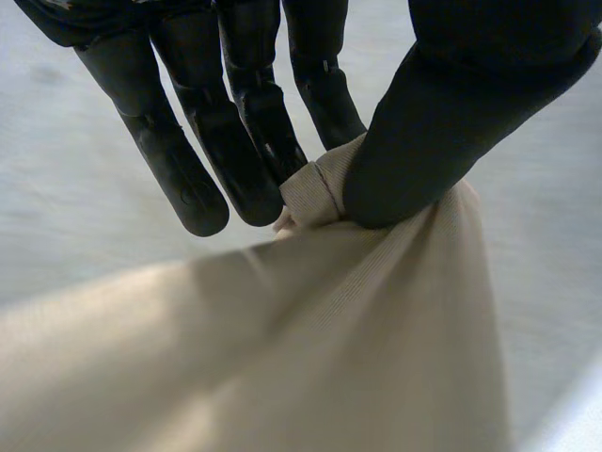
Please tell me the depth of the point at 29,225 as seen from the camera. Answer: Estimated at 0.603 meters.
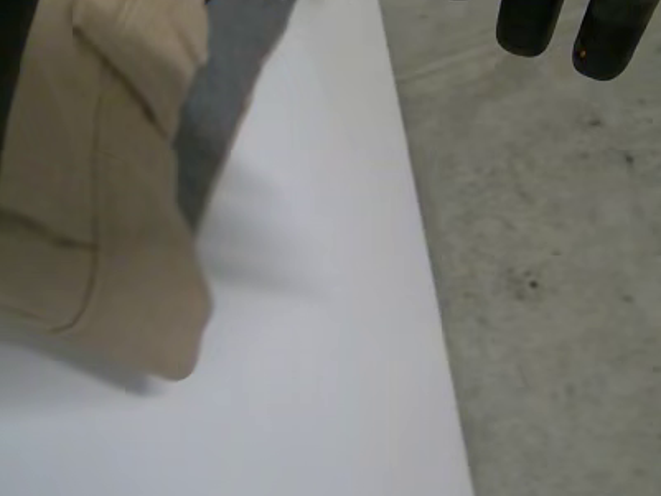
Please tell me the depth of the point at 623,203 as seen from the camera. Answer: Estimated at 0.483 meters.
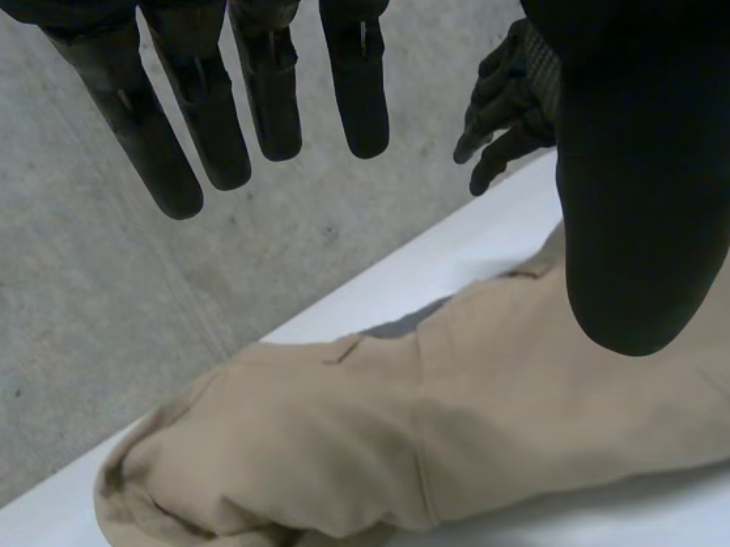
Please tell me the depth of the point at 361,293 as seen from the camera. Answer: Estimated at 0.667 meters.
